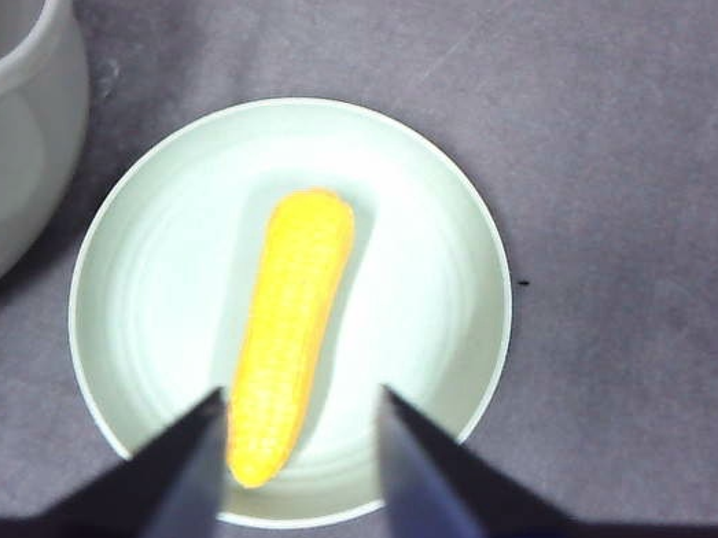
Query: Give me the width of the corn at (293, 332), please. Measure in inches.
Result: 1.4
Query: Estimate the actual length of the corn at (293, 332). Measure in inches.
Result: 5.2
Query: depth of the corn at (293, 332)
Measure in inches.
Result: 10.2
